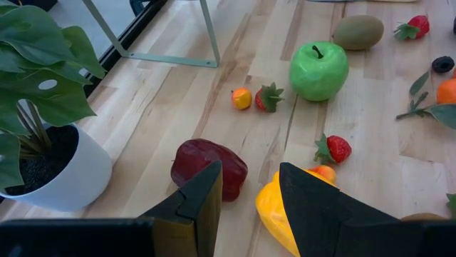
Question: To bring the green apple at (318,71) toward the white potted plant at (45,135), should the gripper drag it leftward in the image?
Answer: yes

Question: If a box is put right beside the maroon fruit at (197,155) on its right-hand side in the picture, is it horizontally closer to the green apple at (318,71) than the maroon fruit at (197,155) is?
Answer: yes

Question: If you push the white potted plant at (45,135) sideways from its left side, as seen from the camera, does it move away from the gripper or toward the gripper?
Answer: toward the gripper

